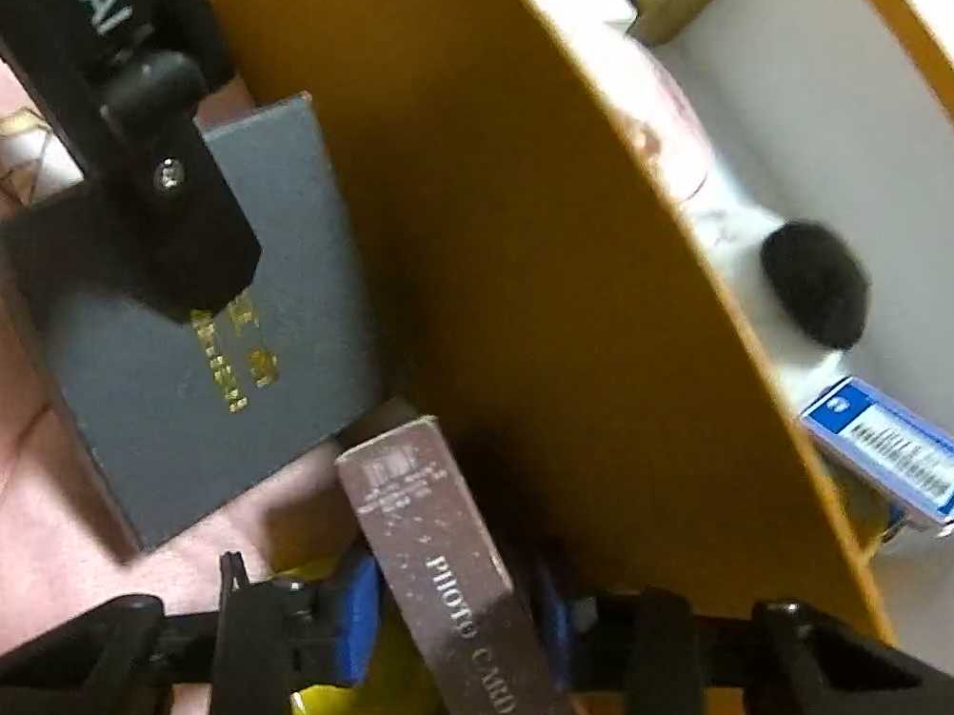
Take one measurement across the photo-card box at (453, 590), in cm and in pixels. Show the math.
Actual size ≈ 2.1 cm
Edges: (401, 616), (506, 566)
Apparent size = √((506 − 401)² + (616 − 566)²) = 116 px
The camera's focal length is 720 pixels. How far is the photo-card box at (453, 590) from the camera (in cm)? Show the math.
Distance from the camera = focal length × actual size ÷ apparent size = 720 × 2.1 ÷ 116 = 13.0 cm
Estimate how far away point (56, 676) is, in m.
0.070
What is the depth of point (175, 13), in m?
0.060
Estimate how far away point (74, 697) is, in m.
0.060
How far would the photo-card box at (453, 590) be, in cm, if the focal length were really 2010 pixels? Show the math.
Distance from the camera = focal length × actual size ÷ apparent size = 2010 × 2.1 ÷ 116 = 36.4 cm
